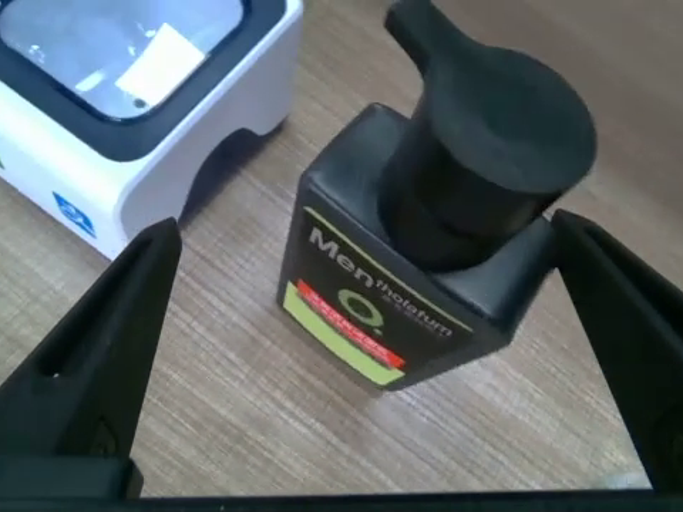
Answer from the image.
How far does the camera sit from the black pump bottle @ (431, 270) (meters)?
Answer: I'd say 0.115 m.
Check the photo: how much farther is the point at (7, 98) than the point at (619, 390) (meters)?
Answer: Around 0.053 m, I think.
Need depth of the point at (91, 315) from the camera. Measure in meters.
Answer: Around 0.084 m.
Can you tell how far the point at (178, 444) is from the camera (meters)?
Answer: Around 0.177 m.
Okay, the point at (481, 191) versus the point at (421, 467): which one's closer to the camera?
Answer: Looks like the point at (481, 191).
